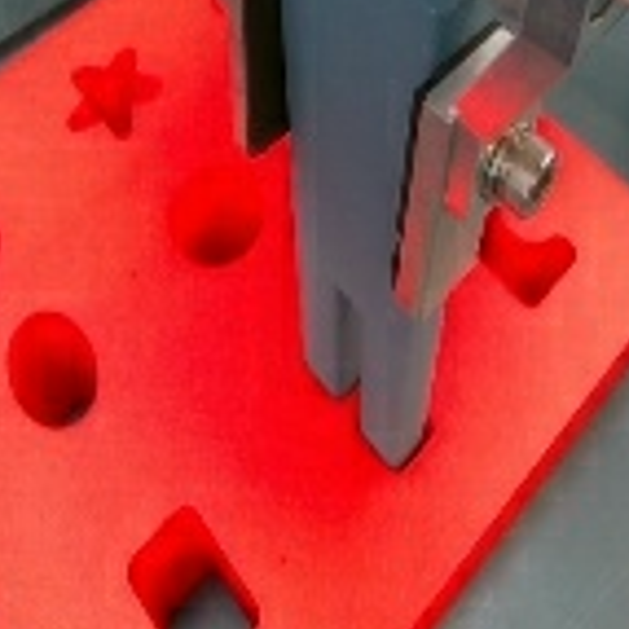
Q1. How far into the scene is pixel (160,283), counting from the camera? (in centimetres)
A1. About 23.3 centimeters.

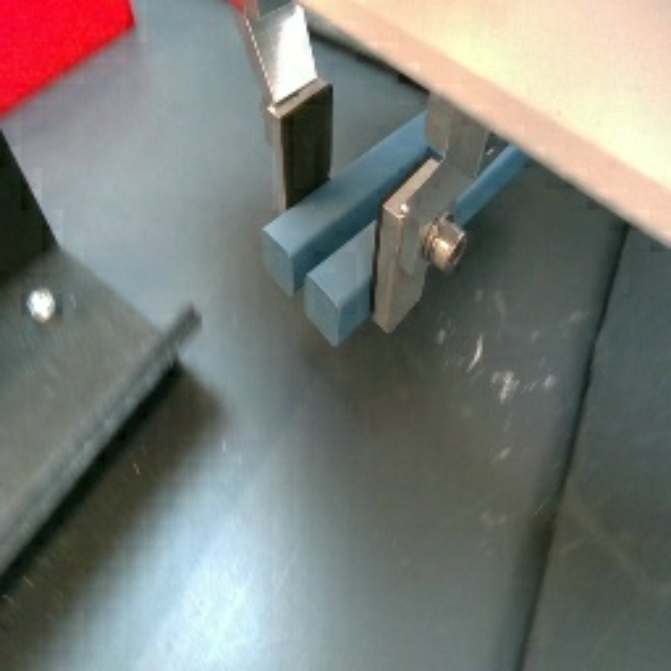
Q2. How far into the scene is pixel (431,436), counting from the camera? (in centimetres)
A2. About 15.4 centimeters.

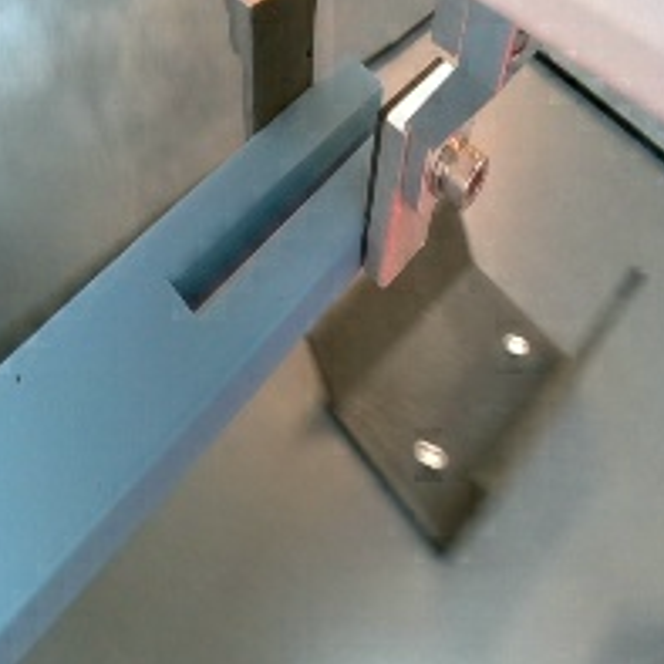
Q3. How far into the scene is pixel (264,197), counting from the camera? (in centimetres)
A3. About 13.7 centimeters.

